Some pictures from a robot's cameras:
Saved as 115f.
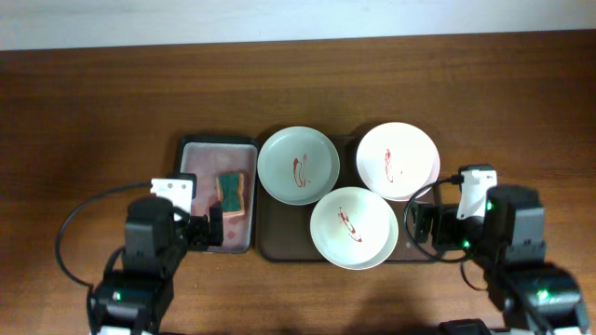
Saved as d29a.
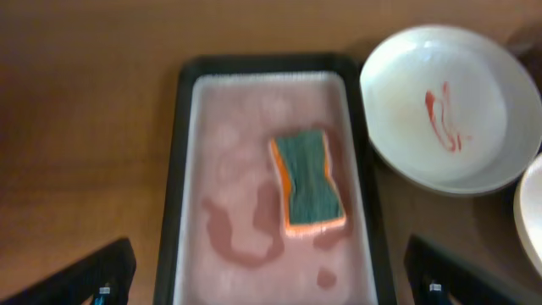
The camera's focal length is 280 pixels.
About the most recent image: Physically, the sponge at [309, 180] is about 3.8 inches in length.
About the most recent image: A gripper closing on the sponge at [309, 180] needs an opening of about 2.0 inches.
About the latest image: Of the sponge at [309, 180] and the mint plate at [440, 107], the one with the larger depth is the mint plate.
